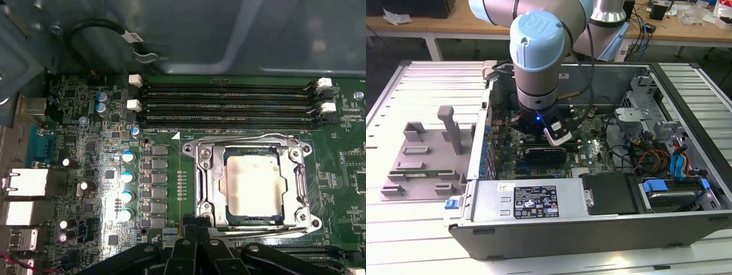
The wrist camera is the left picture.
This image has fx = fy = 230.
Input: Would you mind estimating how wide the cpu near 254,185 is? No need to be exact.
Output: About 4 cm.
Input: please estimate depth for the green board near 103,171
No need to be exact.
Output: About 17 cm.
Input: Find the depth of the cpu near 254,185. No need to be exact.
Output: About 17 cm.
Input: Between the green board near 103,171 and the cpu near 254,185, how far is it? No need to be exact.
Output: About 11 cm.
